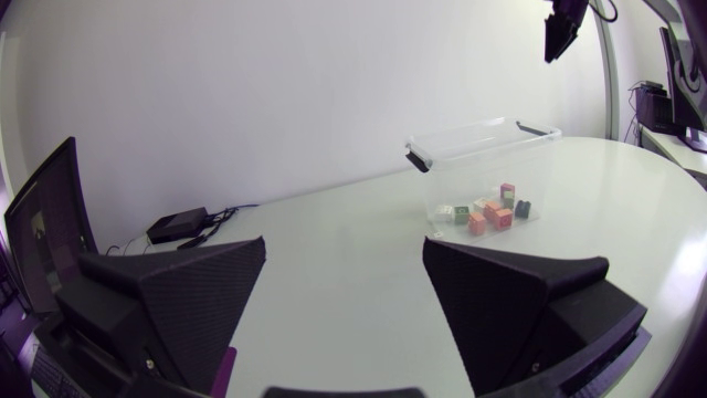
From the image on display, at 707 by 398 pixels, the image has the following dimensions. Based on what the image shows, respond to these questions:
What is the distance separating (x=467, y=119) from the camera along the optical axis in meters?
0.77

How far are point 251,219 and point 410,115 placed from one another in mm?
600

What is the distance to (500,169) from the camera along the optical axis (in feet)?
1.14

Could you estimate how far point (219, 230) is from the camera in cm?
71.3

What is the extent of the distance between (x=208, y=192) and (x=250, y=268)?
2.810 ft

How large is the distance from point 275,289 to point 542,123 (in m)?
1.11

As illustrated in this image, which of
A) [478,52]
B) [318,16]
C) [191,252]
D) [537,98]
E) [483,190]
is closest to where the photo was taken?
[191,252]

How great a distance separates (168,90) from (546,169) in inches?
42.42

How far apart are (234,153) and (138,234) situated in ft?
2.28

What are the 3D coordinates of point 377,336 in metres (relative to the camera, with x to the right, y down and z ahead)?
(0.046, 0.210, 0.288)

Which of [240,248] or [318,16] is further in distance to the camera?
[318,16]

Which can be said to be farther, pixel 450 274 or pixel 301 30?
pixel 301 30

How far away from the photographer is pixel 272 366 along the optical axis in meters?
0.27

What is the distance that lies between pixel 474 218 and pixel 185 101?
0.89m

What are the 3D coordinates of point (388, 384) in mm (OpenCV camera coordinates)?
(52, 236, 216)

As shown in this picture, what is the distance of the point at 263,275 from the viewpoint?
46.8 centimetres

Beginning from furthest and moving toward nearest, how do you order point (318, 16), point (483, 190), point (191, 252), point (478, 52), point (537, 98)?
1. point (537, 98)
2. point (478, 52)
3. point (318, 16)
4. point (483, 190)
5. point (191, 252)

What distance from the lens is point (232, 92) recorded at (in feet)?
2.30

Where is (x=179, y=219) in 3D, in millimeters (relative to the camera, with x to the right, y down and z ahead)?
(-566, 135, 726)

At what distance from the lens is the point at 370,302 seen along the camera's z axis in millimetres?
350

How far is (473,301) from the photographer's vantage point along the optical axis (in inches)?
2.54

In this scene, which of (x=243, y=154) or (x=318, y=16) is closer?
(x=318, y=16)

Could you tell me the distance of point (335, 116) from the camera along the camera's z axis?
0.75m
